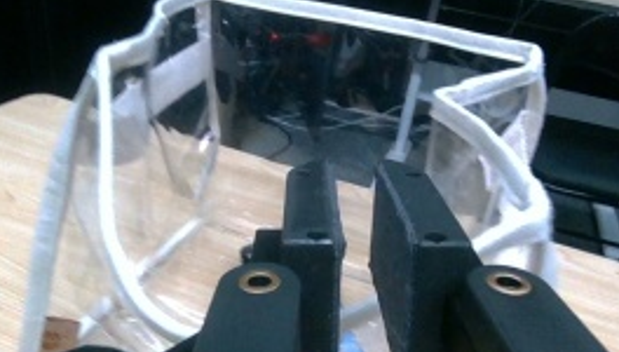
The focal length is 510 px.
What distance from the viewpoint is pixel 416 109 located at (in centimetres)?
32.8

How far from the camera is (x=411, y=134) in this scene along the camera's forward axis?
0.338 m

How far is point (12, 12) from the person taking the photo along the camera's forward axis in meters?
1.298

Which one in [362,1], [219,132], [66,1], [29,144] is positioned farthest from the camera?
[362,1]

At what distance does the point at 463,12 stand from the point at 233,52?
1.793 meters

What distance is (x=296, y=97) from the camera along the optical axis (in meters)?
0.358

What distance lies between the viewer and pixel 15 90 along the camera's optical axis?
138.7cm

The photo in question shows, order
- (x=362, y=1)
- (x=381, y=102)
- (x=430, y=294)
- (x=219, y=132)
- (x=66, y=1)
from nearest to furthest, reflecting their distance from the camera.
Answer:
1. (x=430, y=294)
2. (x=381, y=102)
3. (x=219, y=132)
4. (x=66, y=1)
5. (x=362, y=1)

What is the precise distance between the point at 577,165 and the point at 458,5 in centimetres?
97.5

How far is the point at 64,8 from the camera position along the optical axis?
1.396 m

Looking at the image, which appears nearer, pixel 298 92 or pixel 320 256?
pixel 320 256

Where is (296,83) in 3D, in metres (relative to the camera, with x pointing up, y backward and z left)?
(0.064, -0.352, 0.009)

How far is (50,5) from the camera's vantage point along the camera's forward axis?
1.362m

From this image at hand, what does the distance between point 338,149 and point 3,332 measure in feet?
0.826

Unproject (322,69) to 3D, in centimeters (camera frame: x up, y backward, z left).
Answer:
(7.1, -34.0, -0.8)

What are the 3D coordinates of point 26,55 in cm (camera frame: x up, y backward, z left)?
(33.0, -137.4, 77.1)

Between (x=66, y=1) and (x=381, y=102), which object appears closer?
(x=381, y=102)

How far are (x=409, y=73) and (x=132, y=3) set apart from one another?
1574mm

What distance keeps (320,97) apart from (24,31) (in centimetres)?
129.4

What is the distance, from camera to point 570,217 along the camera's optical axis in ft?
5.682

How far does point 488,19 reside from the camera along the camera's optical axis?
6.346 feet

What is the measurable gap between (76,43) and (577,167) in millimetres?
1383

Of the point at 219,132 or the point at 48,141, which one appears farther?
the point at 48,141
